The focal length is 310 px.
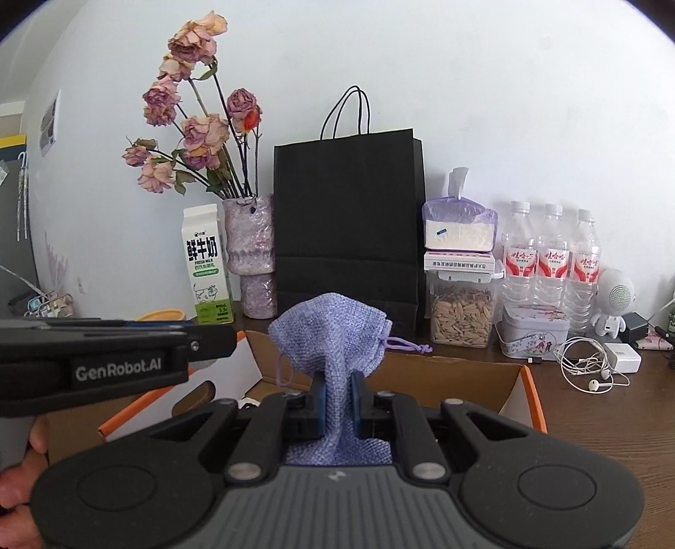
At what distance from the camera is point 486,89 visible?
408 mm

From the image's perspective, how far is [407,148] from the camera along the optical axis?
0.398 meters

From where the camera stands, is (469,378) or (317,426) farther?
(469,378)

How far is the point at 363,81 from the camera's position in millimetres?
484

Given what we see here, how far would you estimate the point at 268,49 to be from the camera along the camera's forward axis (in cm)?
51.6

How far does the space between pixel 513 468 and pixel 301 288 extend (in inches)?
20.28

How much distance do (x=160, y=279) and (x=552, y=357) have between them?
1025 millimetres

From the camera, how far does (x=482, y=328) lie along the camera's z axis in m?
0.438

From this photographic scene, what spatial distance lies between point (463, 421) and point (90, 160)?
4.856 feet

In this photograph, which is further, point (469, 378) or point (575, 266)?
point (575, 266)

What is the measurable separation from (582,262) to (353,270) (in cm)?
39.3

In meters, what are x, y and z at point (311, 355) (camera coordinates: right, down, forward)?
(-0.013, 0.025, 0.152)

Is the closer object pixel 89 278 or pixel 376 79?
pixel 376 79

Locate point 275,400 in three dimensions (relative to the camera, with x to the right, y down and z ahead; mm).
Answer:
(-20, 30, 94)

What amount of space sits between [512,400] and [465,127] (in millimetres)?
445

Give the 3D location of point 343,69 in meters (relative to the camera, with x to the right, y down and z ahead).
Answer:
(0.010, -0.460, 0.487)

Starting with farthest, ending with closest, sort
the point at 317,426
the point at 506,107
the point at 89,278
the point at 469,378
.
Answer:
the point at 89,278 > the point at 506,107 > the point at 469,378 > the point at 317,426

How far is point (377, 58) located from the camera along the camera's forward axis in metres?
0.456

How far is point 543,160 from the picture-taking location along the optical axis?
0.413 m

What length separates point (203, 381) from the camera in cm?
30.9

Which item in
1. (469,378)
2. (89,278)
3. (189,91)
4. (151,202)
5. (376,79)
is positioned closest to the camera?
(469,378)

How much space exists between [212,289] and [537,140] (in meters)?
0.659

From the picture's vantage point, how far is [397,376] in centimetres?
32.1
